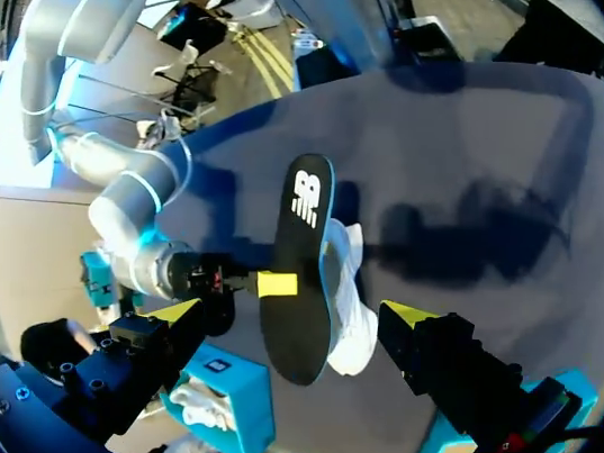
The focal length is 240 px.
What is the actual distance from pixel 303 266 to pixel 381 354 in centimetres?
28.9

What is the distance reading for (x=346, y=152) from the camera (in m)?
0.426

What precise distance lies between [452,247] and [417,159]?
0.162 m

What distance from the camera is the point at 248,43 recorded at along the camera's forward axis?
1.612 meters

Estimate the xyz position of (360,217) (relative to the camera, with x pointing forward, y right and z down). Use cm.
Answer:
(41.4, 10.4, -1.5)

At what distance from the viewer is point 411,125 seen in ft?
1.203

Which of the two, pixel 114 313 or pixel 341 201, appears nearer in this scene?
pixel 341 201

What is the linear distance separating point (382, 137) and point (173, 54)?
2581mm

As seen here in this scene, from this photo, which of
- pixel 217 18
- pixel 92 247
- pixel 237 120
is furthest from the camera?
pixel 217 18

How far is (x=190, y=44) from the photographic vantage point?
1330 millimetres

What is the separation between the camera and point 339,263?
0.340 m

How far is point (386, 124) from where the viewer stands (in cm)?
38.8

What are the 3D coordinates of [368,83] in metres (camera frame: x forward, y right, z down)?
(0.400, 0.136, -0.282)

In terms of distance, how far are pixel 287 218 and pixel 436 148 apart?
0.957ft

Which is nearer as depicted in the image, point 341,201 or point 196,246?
point 341,201

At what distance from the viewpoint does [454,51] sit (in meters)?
0.619

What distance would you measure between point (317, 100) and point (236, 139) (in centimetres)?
23.0

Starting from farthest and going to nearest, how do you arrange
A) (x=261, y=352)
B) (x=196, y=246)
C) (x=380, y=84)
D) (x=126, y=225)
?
(x=196, y=246) → (x=261, y=352) → (x=380, y=84) → (x=126, y=225)

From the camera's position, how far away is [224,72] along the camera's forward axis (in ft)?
5.456

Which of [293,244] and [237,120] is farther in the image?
[237,120]

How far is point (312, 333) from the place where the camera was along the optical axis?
9.11 inches

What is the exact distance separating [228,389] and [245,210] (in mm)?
404

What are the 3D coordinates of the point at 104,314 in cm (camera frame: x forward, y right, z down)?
(122.7, -146.0, 68.4)
